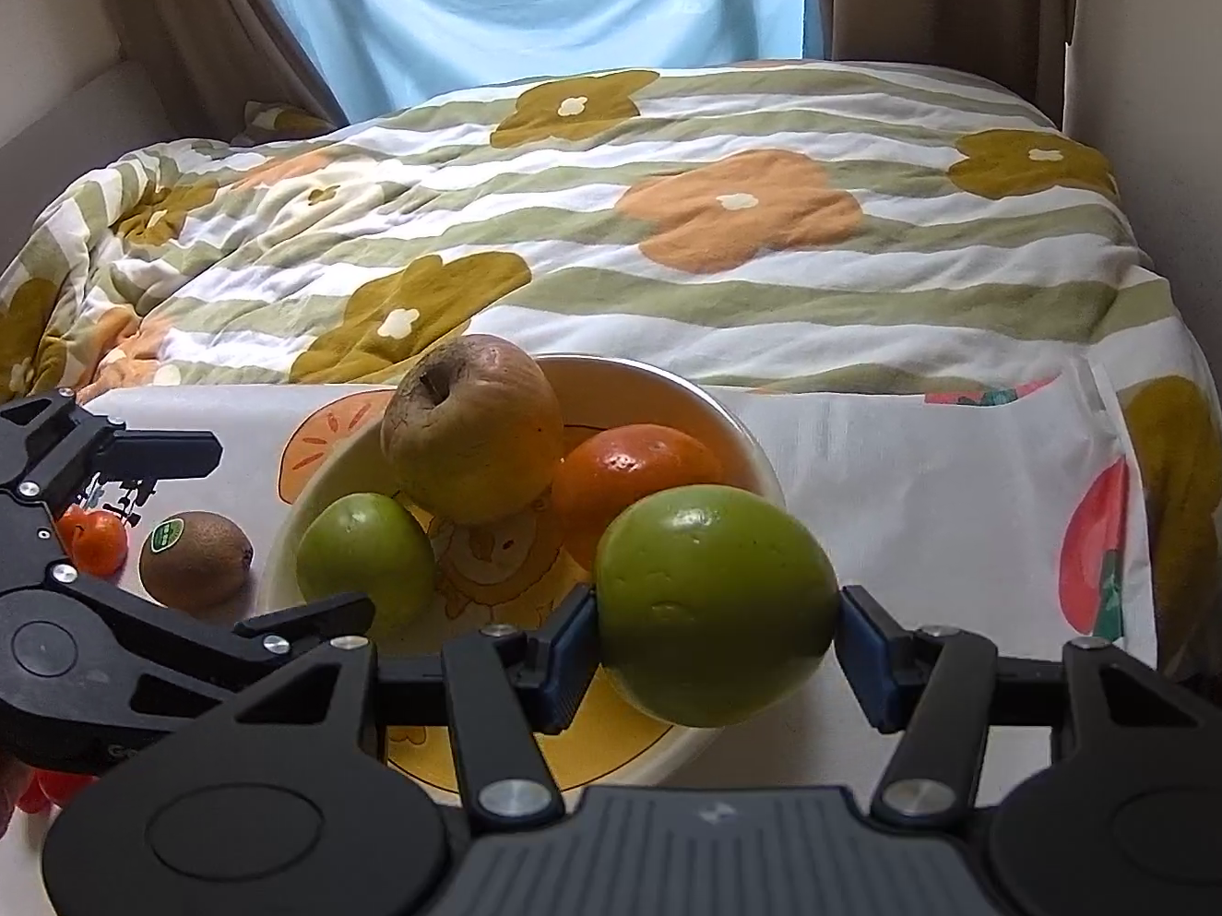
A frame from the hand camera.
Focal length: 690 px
**Question:** Suppose the picture is reflected across a vertical line. Would the kiwi at <196, 553> then sit to the left or right of the green apple at <718, 595>?
**Answer:** right

**Question:** Suppose a detector swapped the horizontal pixel positions of the green apple at <718, 595> and the kiwi at <196, 553>, with x growing rightward. Would the x-value it gives the green apple at <718, 595> be too large or too small?
**Answer:** too small

**Question:** In a list sorted by decreasing x-coordinate, would an object exactly at the image centre come after or before the cloth at <196, 17>?
**Answer:** before

**Question:** Left or right: which direction should I push the cloth at <196, 17> to widen its gap from the photo's centre line?
**Answer:** left

